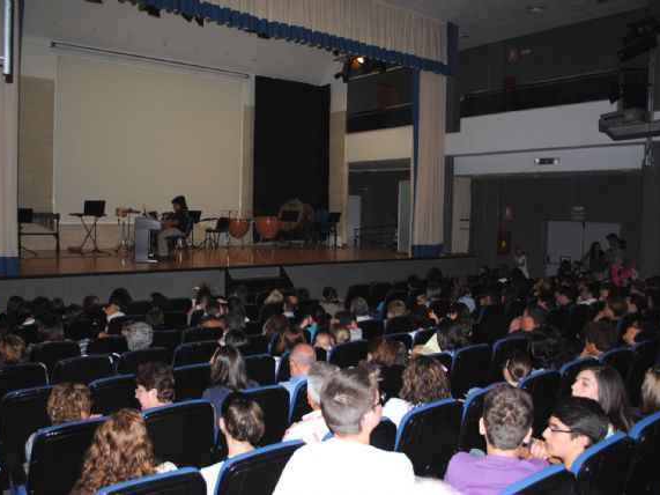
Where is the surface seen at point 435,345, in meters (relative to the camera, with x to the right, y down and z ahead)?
(0.93, 0.86, 5.40)

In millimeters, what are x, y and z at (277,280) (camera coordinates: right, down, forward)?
(-951, 602, 11136)

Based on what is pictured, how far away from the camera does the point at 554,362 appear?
467 cm

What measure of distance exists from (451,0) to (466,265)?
5.89 meters

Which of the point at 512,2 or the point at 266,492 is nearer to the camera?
the point at 266,492

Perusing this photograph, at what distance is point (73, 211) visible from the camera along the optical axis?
1396 cm

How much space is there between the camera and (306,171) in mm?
17867

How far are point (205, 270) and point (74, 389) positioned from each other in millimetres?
7511

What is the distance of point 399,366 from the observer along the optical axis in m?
4.48

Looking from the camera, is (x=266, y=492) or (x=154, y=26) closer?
(x=266, y=492)

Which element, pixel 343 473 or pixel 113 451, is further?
pixel 113 451

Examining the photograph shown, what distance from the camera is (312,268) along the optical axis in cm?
1170

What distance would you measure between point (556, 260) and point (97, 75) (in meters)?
11.9

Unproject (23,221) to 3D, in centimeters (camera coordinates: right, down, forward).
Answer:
(-585, -50, 1157)

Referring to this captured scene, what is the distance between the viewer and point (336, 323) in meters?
5.62

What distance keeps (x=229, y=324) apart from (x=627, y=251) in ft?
35.5

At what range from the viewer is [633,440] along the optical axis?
2.77 meters

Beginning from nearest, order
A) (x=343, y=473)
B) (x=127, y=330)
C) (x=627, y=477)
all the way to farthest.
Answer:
1. (x=343, y=473)
2. (x=627, y=477)
3. (x=127, y=330)

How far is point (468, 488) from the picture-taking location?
8.19ft

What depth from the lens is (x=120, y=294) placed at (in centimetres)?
779

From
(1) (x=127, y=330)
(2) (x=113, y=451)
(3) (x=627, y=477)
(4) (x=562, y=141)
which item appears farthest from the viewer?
(4) (x=562, y=141)

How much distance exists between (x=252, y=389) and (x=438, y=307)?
15.0ft

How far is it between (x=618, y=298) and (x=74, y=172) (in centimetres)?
1183
